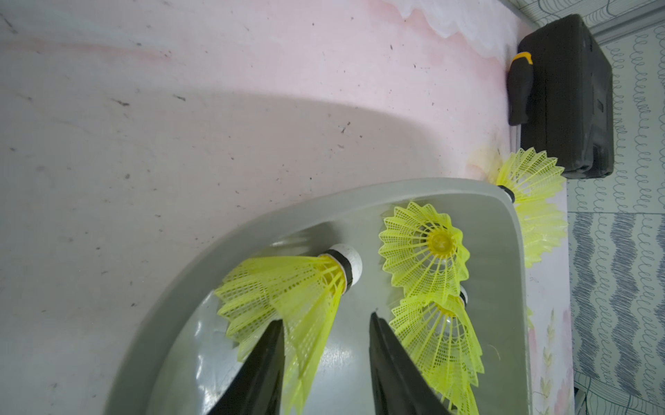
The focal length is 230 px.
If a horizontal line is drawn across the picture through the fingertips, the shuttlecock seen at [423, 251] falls above it.
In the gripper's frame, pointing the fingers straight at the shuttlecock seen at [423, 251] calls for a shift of 7 centimetres to the right and 2 centimetres down.
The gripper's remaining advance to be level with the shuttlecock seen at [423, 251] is 8 centimetres.
